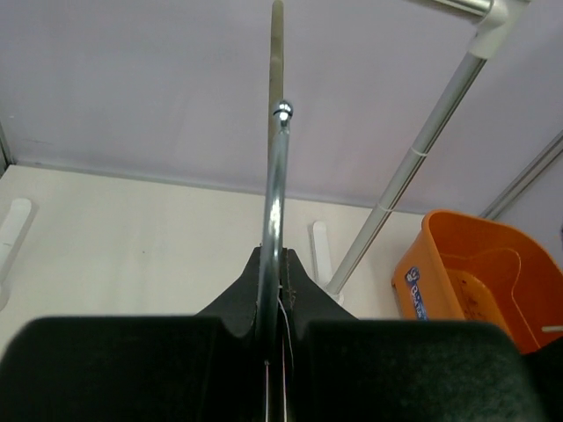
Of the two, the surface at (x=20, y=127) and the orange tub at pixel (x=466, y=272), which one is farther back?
orange tub at pixel (x=466, y=272)

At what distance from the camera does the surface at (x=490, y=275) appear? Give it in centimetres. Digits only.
73.5

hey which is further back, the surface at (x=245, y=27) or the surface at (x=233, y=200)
surface at (x=233, y=200)

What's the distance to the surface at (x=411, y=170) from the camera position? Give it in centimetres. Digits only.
40.1

